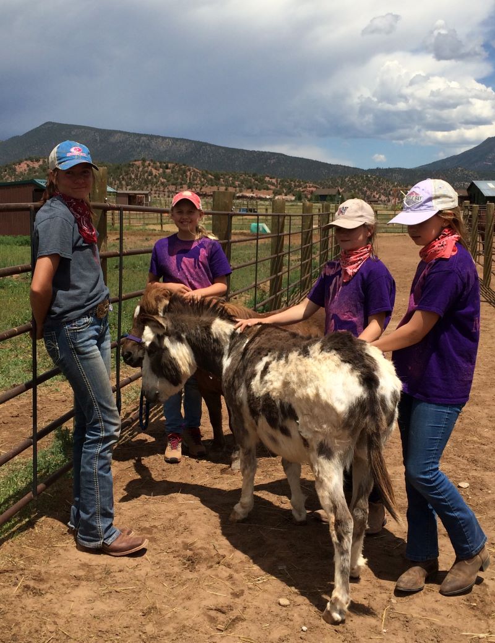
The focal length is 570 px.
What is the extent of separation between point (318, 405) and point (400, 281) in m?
12.2

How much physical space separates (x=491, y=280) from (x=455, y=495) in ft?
46.6

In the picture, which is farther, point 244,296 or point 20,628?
point 244,296

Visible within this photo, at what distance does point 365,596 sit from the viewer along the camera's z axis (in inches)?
111

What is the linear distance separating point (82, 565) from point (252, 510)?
114cm

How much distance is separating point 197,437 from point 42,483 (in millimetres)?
1403

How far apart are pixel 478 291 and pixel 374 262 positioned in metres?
0.60

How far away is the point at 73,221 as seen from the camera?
2775 millimetres

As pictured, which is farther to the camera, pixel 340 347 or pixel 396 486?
pixel 396 486

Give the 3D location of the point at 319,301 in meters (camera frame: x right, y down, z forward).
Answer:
(0.43, -0.12, 3.36)

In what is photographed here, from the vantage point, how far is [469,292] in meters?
2.63

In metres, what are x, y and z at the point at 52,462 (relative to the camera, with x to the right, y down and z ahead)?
(-1.39, 1.01, 4.05)

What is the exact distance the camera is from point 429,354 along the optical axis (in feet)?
8.93

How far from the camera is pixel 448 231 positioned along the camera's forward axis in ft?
8.84

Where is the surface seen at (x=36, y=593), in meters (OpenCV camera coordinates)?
(-1.01, 1.31, 2.73)

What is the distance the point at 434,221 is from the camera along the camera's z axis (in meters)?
2.67

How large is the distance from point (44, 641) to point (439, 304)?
2260 mm

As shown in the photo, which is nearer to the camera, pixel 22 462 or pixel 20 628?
pixel 20 628

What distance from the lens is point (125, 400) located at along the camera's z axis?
558cm

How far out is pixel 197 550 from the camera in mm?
3172

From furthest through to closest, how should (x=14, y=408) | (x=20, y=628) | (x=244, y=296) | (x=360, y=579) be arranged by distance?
(x=244, y=296) → (x=14, y=408) → (x=360, y=579) → (x=20, y=628)

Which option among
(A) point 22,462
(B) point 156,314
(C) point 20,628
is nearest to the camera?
(C) point 20,628

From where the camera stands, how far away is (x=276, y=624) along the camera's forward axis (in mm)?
2561
